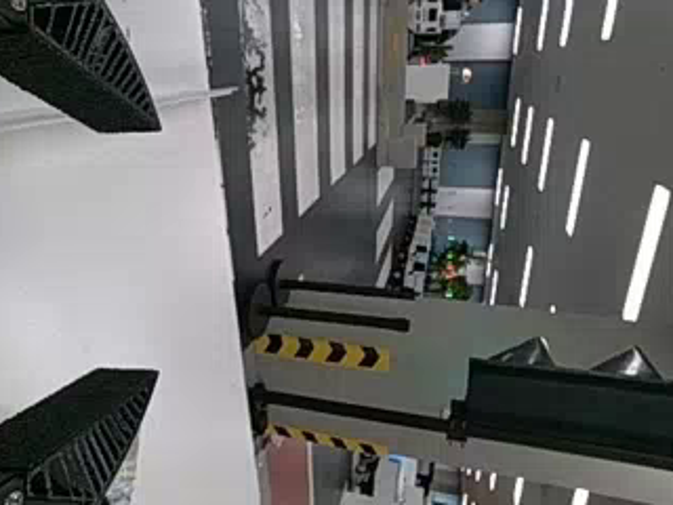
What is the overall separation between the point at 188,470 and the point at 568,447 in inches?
56.10

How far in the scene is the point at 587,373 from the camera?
162.8cm

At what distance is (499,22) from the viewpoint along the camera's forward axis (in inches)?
501.37

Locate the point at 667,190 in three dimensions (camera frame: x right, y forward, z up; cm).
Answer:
(255.1, 356.5, 48.0)

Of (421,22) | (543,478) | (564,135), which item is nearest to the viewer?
(543,478)

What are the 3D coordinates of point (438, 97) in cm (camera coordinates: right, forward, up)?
(186.5, 840.2, 284.4)

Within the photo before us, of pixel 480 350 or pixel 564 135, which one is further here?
pixel 564 135

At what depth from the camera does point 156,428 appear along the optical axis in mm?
502

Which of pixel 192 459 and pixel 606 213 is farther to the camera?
pixel 606 213

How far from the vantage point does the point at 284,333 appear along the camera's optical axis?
9.025 feet

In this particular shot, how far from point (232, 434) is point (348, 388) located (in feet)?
6.545

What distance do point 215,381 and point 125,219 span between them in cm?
29.7

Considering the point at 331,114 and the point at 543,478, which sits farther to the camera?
the point at 331,114

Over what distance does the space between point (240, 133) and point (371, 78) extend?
3709 mm

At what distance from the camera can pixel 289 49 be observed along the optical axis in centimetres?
283.5

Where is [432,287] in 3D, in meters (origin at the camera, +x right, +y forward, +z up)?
(2.229, 10.767, -0.810)

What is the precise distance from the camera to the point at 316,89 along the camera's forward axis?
11.330 ft

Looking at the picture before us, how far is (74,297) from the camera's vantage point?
1.213 ft

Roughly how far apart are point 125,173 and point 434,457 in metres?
2.661

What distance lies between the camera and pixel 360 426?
2694 millimetres

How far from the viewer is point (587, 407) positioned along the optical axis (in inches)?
63.04

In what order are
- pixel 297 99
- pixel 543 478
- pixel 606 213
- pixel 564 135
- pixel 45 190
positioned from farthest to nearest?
pixel 564 135 > pixel 606 213 > pixel 297 99 > pixel 543 478 > pixel 45 190

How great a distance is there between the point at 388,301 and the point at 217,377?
8.670 feet
